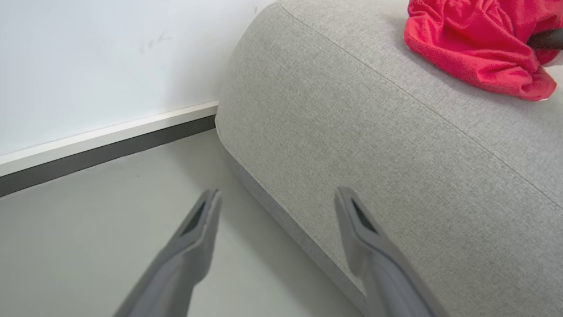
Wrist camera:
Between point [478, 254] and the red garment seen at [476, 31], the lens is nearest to point [478, 254].
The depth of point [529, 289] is 9 inches.
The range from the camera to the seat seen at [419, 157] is 11 inches.
